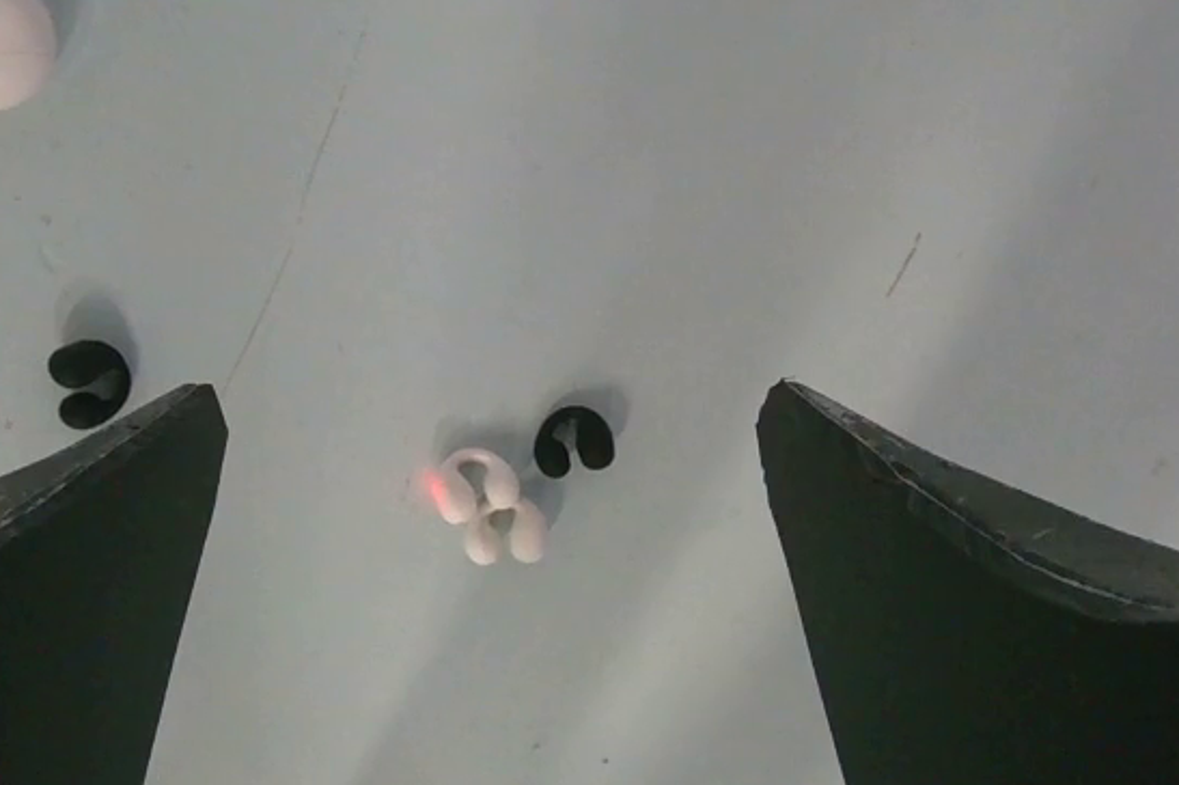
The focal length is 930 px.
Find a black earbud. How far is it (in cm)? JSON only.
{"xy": [576, 432], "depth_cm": 31.0}
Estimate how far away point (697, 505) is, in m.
0.326
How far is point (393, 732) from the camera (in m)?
0.316
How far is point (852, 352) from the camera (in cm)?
33.1
